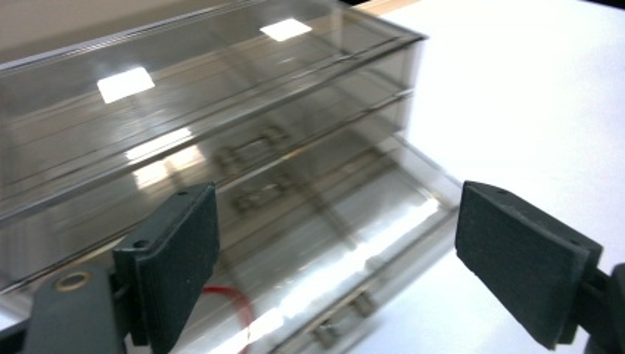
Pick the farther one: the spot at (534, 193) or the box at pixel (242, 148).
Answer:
spot at (534, 193)
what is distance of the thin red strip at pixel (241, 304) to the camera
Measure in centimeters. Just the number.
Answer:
18.7
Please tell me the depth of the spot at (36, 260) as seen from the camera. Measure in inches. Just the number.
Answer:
4.9
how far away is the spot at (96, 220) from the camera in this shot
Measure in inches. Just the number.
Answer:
5.1
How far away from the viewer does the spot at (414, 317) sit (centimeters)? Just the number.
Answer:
17.9
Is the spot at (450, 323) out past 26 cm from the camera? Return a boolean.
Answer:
False
